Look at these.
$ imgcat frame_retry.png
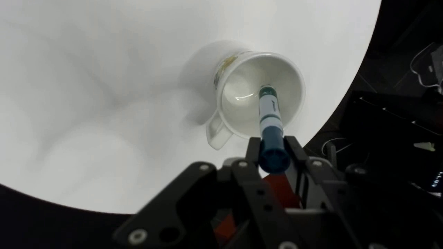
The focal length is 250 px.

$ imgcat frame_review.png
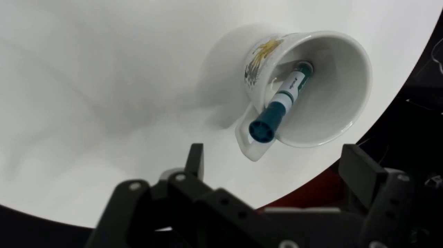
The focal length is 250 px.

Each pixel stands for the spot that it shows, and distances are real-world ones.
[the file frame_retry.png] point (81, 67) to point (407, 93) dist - 1512 mm
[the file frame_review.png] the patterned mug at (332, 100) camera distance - 235 mm
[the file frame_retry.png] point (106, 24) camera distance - 284 mm
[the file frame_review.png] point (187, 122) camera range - 278 mm
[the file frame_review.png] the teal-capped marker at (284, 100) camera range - 194 mm
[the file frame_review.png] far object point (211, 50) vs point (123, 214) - Point (211, 50)
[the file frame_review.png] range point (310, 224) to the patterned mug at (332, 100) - 172 mm
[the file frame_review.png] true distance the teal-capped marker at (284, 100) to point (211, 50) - 99 mm
